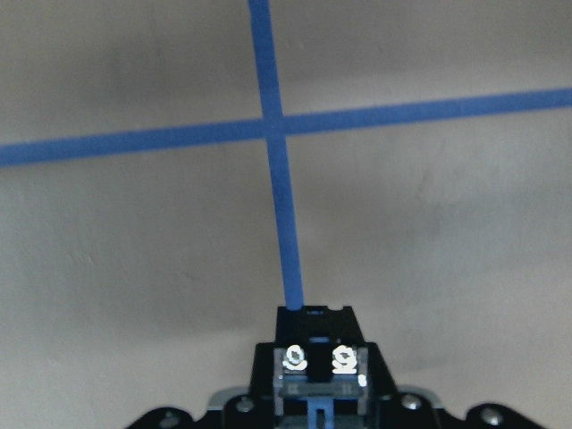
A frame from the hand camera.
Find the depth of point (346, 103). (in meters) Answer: 0.205 meters
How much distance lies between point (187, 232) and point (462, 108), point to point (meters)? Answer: 0.153 meters
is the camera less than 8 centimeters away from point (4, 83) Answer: no
